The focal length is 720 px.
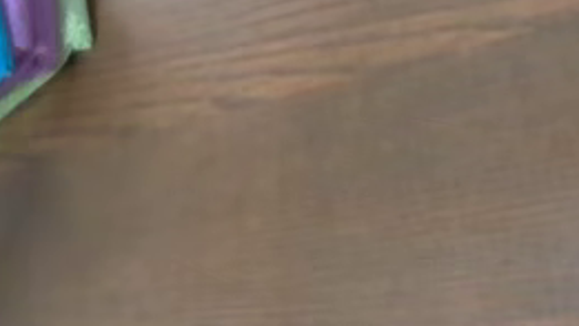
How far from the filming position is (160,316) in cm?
41.8

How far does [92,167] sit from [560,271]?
333 millimetres

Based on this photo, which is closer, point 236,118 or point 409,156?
point 409,156

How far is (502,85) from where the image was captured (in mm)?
352

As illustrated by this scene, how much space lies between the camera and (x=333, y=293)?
1.170 ft

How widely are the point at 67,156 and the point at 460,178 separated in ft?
0.991

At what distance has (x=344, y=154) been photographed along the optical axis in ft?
1.287

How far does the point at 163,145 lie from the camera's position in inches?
19.04

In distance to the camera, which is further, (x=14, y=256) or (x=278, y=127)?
(x=14, y=256)

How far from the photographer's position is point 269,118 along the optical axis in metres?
0.439

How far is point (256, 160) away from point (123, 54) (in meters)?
0.176

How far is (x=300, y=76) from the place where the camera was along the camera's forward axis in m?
0.440

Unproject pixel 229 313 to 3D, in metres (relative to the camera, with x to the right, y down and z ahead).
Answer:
(-0.030, 0.080, 0.390)

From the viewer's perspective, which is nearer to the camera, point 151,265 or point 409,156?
point 409,156

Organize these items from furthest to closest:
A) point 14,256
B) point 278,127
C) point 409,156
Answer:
point 14,256 → point 278,127 → point 409,156

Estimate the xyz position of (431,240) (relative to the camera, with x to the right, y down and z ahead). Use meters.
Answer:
(0.068, 0.037, 0.336)

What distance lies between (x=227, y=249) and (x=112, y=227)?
0.322 feet

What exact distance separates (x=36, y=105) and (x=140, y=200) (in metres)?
0.164

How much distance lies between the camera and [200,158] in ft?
1.504

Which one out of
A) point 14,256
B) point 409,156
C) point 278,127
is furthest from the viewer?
point 14,256

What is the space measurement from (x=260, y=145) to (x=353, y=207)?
0.084 m

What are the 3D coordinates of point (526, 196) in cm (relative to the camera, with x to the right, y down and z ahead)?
(10.8, 1.5, 31.7)

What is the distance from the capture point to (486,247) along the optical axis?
31.7 cm
